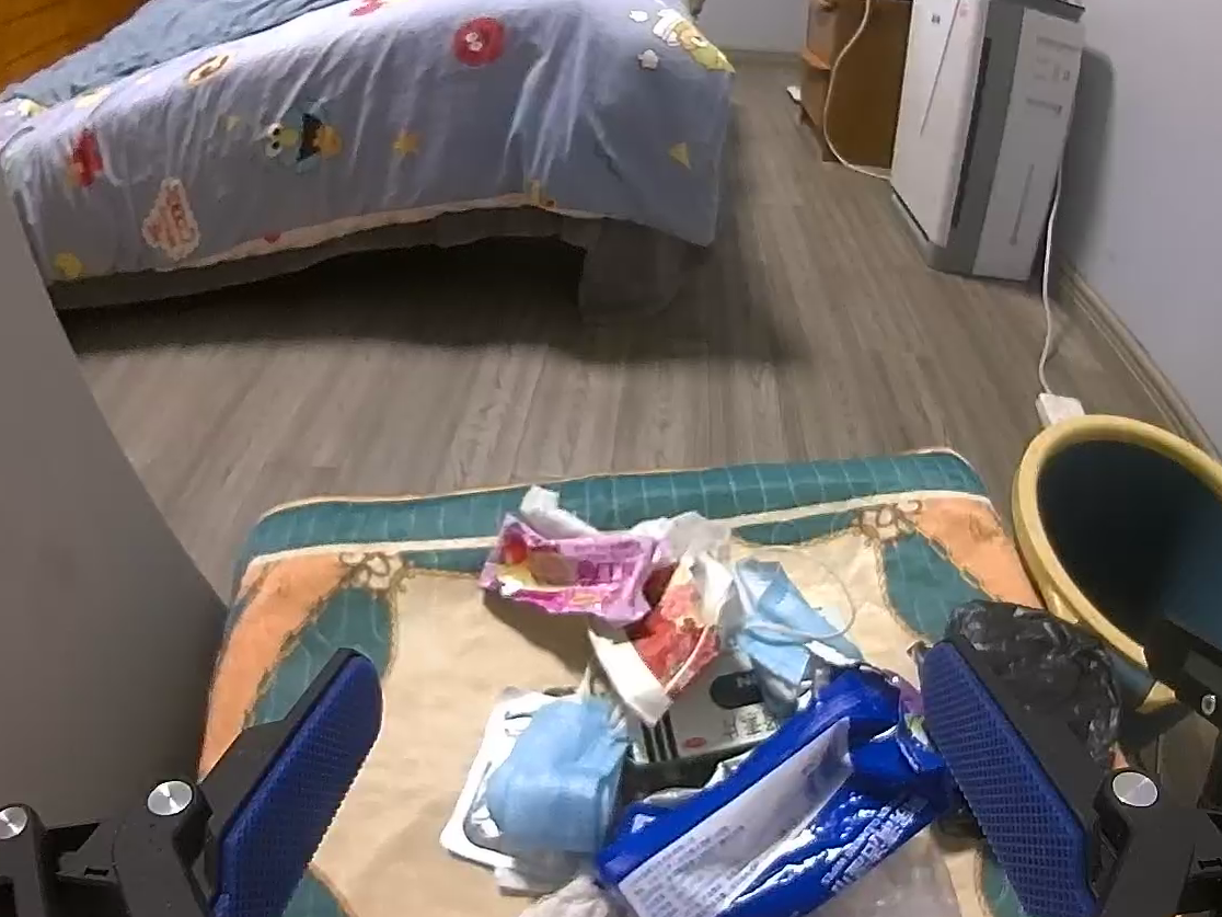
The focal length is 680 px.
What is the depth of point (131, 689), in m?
0.345
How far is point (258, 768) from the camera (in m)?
0.075
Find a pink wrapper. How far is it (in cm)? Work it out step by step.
Location: (577, 572)
Opposite edges: (561, 614), (574, 537)
Size in pixels = √((574 - 561)² + (614 - 537)²) = 78 px
Real size ≈ 4.1 cm
Depth = focal length · real size / size in pixels = 680 · 4.1 / 78 = 35.7 cm
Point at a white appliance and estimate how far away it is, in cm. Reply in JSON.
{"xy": [991, 72], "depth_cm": 91.4}
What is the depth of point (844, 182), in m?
1.549
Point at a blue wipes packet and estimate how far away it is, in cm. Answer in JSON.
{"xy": [717, 869], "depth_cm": 21.8}
